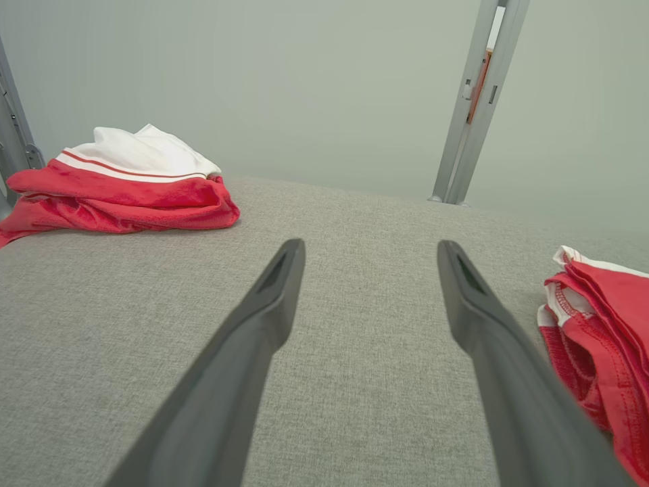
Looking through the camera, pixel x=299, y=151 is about 0.757 metres away.
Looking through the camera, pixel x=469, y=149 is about 0.687 metres away.
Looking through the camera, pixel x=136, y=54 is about 0.694 metres away.
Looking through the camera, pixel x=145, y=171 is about 0.372 metres away.
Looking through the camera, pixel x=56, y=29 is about 0.689 metres away.
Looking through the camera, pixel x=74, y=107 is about 0.778 metres away.
